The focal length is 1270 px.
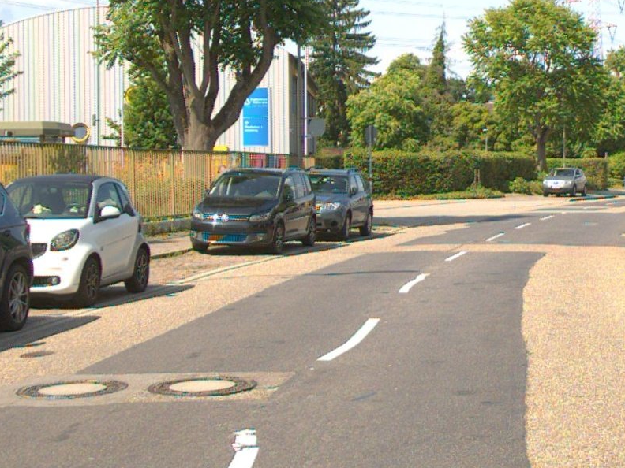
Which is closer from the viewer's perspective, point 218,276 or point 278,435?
point 278,435

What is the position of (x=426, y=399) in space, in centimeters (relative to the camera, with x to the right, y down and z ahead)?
(77, 106, 861)

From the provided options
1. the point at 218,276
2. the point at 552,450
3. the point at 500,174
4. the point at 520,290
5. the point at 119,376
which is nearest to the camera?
the point at 552,450

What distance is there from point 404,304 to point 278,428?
735 cm

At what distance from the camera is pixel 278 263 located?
940 inches

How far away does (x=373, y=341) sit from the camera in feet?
38.7

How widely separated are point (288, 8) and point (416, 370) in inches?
1063

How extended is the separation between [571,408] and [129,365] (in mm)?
3940

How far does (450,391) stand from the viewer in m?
9.02

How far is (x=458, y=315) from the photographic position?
13.8 meters

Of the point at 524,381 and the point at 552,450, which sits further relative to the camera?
the point at 524,381

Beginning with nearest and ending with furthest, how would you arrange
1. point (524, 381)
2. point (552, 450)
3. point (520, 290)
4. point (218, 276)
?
point (552, 450)
point (524, 381)
point (520, 290)
point (218, 276)

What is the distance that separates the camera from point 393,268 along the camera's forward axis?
21.3 m

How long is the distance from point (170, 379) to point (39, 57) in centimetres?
5856

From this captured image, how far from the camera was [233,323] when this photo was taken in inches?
534

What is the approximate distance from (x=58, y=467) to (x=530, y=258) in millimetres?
17325

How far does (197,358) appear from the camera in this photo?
1080cm

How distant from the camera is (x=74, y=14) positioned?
66.0m

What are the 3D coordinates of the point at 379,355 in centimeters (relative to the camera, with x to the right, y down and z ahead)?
(57, 98, 1081)

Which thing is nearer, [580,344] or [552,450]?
[552,450]

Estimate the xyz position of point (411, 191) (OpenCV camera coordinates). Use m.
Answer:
(5.11, -2.08, 66.06)

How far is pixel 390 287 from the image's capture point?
17.4 meters

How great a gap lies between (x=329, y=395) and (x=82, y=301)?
24.6 ft
